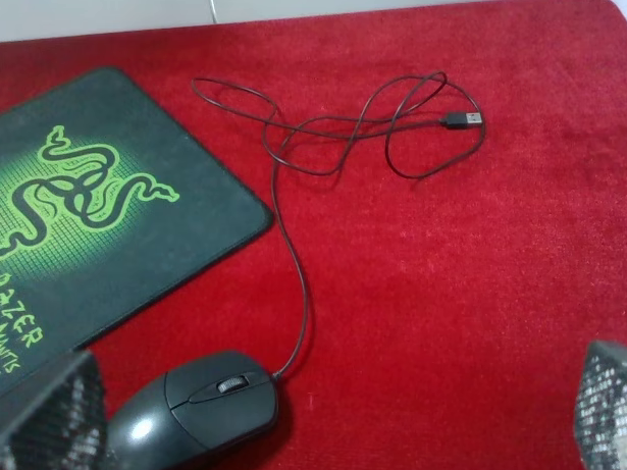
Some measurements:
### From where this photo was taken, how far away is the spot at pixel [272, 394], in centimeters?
36.3 centimeters

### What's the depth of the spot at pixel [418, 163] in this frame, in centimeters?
50.0 centimeters

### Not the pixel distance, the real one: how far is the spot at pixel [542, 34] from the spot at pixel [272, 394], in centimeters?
44.7 centimeters

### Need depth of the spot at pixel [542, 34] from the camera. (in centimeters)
60.0 centimeters

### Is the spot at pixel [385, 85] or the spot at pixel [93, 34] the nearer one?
The spot at pixel [385, 85]

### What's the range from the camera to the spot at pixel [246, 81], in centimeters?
58.2 centimeters

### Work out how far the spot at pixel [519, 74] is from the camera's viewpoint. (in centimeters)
56.5 centimeters

